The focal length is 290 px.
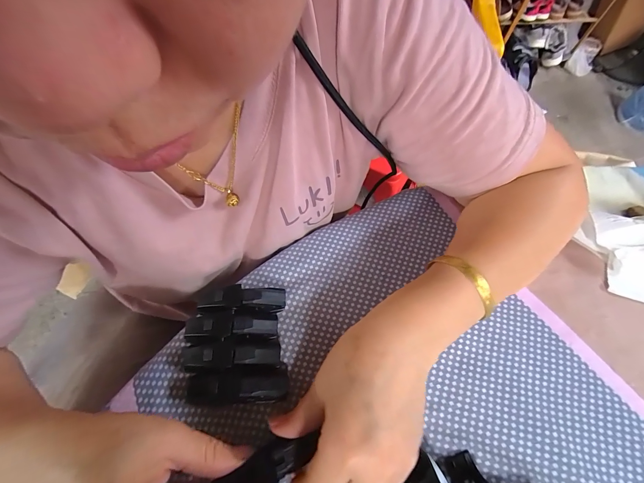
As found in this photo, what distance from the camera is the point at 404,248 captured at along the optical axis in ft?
0.90

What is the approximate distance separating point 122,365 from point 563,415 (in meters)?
0.41

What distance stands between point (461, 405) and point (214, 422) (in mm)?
181

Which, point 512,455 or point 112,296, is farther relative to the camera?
point 112,296

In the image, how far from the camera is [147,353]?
343mm

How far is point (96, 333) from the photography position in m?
0.33

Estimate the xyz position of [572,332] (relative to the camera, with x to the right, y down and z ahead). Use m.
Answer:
(0.206, 0.075, 0.238)

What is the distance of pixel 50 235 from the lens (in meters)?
0.20

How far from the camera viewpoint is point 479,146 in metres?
0.21

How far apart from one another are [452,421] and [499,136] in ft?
0.69

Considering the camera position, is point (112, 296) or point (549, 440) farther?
point (112, 296)

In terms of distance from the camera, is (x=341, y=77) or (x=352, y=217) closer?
(x=341, y=77)

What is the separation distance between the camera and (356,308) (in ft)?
0.81

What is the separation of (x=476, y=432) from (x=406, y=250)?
0.15 metres

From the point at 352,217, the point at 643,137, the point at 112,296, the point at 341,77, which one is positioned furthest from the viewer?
the point at 643,137

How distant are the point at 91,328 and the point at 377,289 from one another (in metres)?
0.33

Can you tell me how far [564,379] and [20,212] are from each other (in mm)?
398

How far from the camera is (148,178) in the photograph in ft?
0.65

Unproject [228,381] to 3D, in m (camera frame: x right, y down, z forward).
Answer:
(-0.067, 0.101, 0.208)

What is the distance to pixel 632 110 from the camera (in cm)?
159.3

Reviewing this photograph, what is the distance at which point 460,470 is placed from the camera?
194mm

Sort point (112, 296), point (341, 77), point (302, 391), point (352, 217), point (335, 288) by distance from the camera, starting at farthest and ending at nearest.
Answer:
1. point (112, 296)
2. point (352, 217)
3. point (335, 288)
4. point (302, 391)
5. point (341, 77)

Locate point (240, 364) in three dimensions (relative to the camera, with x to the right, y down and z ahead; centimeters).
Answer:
(-6.0, 9.0, 21.2)
